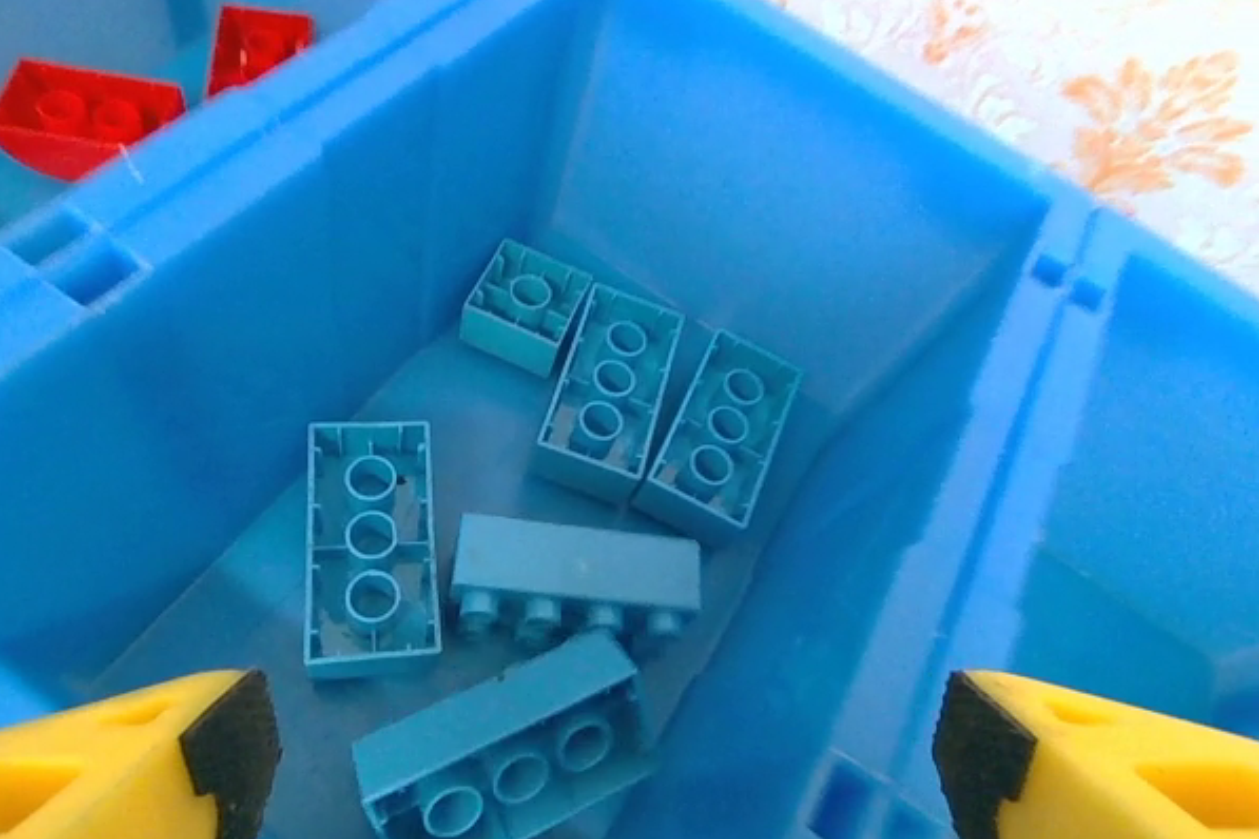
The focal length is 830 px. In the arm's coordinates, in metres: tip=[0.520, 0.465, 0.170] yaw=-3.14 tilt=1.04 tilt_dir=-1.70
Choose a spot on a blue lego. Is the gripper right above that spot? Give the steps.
Blue lego: pixel (517, 753)
Going straight down, the gripper lands at: (500, 817)
Gap right in the image ~ 0.002 m
Gap up in the image ~ 0.011 m
Image right, in the arm's axes = (cos(yaw), sin(yaw)) = (cos(-3.14), sin(-3.14)) = (-1.000, -0.002)
Image up, in the arm's axes = (-sin(yaw), cos(yaw)) = (0.002, -1.000)
Move = gap right * image right + gap up * image up = 0.002 * (-1.000, -0.002) + 0.011 * (0.002, -1.000) = (-0.002, -0.011) m
New position = tip + move = (0.520, 0.465) + (-0.002, -0.011) = (0.518, 0.454) m
Distance to move = sqrt((-0.002)**2 + (-0.011)**2) = 0.011 m
Lined up (within 0.02 m)? 0.011 < 0.02, so yes
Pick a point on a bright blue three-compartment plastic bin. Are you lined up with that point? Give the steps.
Bright blue three-compartment plastic bin: pixel (1019, 481)
Going straight down, the gripper lands at: (500, 817)
Gap right in the image ~ 0.086 m
Gap up in the image ~ 0.051 m
Image right, in the arm's axes = (cos(yaw), sin(yaw)) = (cos(-3.14), sin(-3.14)) = (-1.000, -0.002)
Image up, in the arm's axes = (-sin(yaw), cos(yaw)) = (0.002, -1.000)
Move = gap right * image right + gap up * image up = 0.086 * (-1.000, -0.002) + 0.051 * (0.002, -1.000) = (-0.086, -0.051) m
New position = tip + move = (0.520, 0.465) + (-0.086, -0.051) = (0.434, 0.414) m
Distance to move = sqrt((-0.086)**2 + (-0.051)**2) = 0.100 m
Lined up (within 0.02 m)? 0.100 >= 0.02, so no
